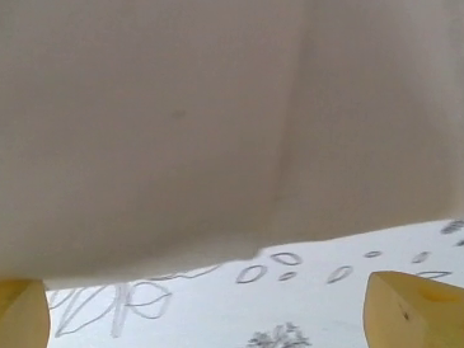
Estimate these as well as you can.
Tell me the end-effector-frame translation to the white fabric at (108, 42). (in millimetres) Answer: Left by 18 mm; up by 43 mm; forward by 21 mm
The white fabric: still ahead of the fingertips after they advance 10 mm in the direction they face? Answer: Yes
